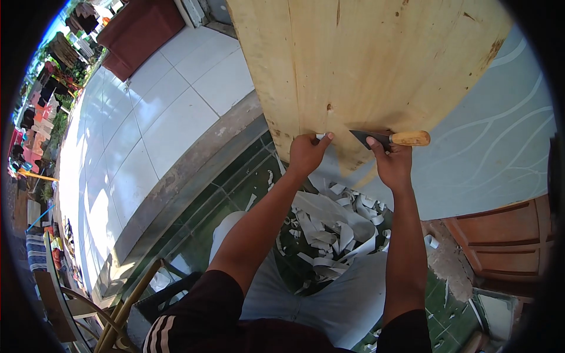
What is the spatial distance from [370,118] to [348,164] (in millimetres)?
259

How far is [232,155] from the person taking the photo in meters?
0.772

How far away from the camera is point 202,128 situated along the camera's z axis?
28.36 inches

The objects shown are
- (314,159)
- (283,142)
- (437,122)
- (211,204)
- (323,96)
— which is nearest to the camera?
(437,122)

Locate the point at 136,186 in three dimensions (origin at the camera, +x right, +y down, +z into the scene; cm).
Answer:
(-75.8, 3.8, 70.2)

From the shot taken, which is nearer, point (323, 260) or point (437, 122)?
point (437, 122)

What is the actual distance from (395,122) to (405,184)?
123 mm

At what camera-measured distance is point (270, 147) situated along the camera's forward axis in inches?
36.67

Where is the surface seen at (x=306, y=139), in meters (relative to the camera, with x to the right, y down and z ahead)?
(0.055, -0.094, 0.427)

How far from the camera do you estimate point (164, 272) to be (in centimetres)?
80.0

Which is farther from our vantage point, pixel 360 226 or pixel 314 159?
pixel 360 226

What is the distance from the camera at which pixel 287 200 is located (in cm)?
40.4

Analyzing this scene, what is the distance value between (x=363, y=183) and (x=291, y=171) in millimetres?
387

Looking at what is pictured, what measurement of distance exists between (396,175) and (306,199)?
541 millimetres

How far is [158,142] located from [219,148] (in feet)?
1.210

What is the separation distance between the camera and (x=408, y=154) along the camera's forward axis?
11.35 inches

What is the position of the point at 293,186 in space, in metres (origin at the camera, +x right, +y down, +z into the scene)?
(0.022, 0.018, 0.405)

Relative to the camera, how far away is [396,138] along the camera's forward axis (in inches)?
10.57

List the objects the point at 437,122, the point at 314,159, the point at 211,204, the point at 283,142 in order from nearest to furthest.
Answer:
the point at 437,122 → the point at 314,159 → the point at 283,142 → the point at 211,204

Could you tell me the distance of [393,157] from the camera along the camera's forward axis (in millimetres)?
302

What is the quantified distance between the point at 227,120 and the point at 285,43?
1.816 ft

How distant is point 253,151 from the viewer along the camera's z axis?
0.880 metres
